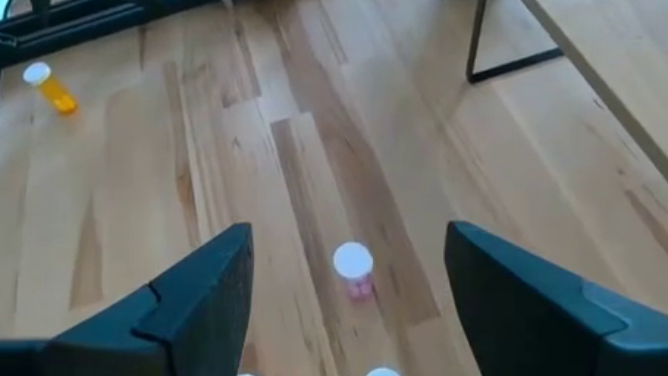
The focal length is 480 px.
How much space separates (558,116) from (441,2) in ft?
0.632

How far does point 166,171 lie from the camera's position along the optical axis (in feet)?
1.542

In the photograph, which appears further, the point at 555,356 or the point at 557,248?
the point at 557,248

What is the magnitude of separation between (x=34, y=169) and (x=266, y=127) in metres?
0.256

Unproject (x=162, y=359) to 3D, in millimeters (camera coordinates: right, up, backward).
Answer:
(-21, -20, -57)

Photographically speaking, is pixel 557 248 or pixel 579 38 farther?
pixel 557 248

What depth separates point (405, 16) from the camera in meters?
0.533

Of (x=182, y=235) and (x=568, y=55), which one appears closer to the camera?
(x=568, y=55)

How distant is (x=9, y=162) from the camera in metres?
0.501

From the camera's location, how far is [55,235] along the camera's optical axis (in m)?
0.449

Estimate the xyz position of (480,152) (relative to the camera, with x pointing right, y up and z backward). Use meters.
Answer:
(0.133, 0.033, -0.439)

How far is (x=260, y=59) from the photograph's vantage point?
530mm

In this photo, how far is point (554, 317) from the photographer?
0.069 m

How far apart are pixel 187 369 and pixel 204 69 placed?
0.511 metres

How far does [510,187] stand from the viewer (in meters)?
0.420

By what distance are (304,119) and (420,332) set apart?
23.1 cm

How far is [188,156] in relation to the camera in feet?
1.562

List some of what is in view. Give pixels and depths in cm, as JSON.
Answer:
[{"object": "pink bottle", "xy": [353, 265], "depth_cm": 33.8}]
